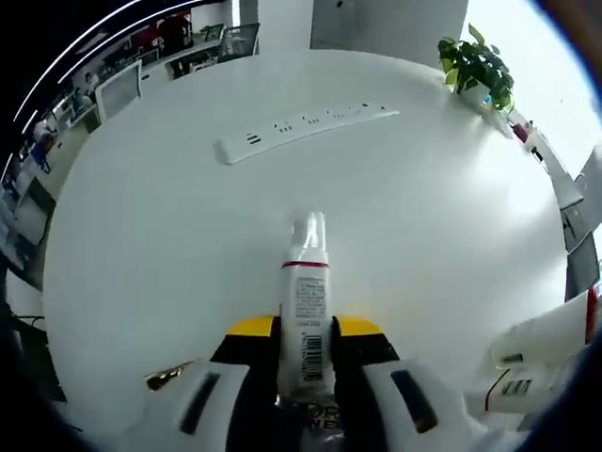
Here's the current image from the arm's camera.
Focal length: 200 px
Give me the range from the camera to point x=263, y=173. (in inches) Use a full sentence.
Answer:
From where the picture was taken, point x=263, y=173 is about 7.4 inches away.
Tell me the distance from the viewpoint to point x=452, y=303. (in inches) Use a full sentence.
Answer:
Looking through the camera, point x=452, y=303 is about 5.0 inches away.
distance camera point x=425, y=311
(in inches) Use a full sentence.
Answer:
Point x=425, y=311 is at a depth of 5.0 inches.
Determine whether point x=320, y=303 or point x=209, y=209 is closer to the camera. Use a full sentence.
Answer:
The nearer to the camera, of point x=320, y=303 and point x=209, y=209, is point x=320, y=303.
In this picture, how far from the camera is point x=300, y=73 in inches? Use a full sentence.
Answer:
Point x=300, y=73 sits 14.3 inches from the camera.
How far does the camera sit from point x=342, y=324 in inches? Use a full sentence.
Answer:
Point x=342, y=324 lies at roughly 3.7 inches from the camera.
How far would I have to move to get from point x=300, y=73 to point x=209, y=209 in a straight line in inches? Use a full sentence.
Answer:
Point x=209, y=209 lies at a distance from point x=300, y=73 of about 15.7 inches.
